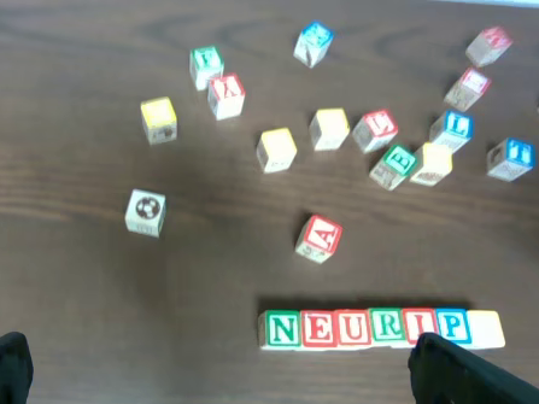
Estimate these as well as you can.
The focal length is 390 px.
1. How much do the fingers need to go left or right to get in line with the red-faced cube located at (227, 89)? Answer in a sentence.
I'd say 1.0 cm right.
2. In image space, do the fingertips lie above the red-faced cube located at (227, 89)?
No.
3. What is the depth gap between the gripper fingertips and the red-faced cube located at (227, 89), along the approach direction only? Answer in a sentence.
It's 35.9 cm.
